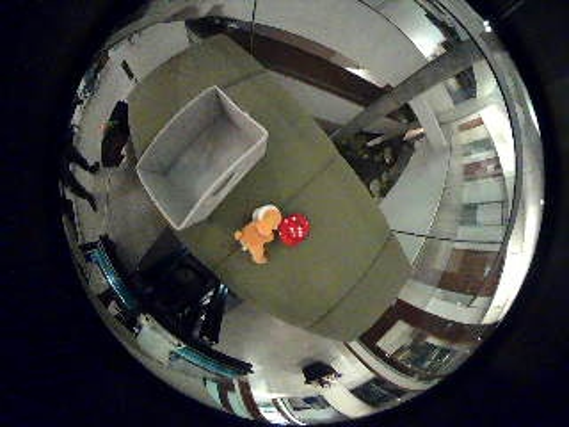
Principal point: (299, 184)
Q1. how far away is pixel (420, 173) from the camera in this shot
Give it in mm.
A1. Looks like 3079 millimetres.

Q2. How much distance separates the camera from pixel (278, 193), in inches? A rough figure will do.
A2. Its depth is about 20 inches.

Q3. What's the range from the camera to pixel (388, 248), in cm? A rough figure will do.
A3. 65 centimetres, roughly.

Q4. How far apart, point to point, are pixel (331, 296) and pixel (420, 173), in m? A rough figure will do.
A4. Roughly 4.31 metres in a straight line.

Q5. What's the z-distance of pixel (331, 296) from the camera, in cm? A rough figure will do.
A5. Estimated at 50 centimetres.

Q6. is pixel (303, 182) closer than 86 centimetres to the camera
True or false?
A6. true

